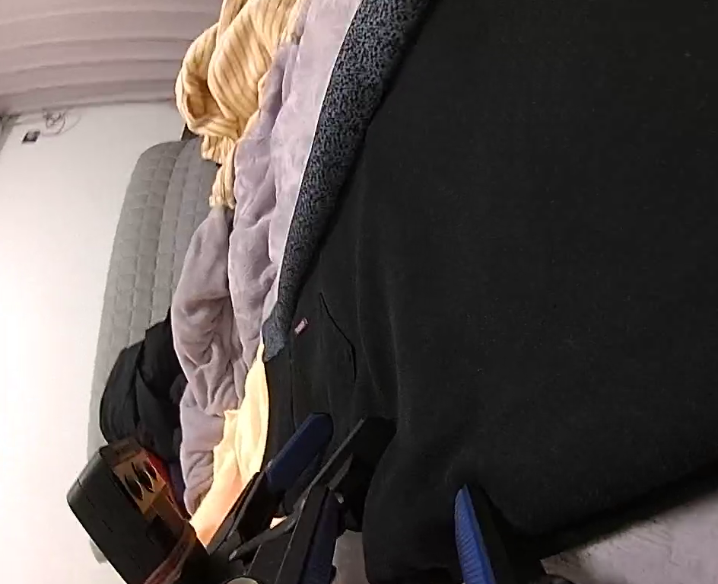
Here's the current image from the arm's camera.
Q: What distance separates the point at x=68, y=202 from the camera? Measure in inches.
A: Depth: 70.6 inches.
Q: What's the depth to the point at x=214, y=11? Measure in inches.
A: The camera is 67.2 inches from the point at x=214, y=11.
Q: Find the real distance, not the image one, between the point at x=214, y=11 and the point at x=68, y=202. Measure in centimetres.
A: Somewhere around 103.6 centimetres.
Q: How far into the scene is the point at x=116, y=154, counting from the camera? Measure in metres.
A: I'd say 1.989 metres.
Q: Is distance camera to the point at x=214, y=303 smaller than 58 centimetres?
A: nope
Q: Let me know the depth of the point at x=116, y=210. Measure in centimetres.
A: I'd say 183.0 centimetres.
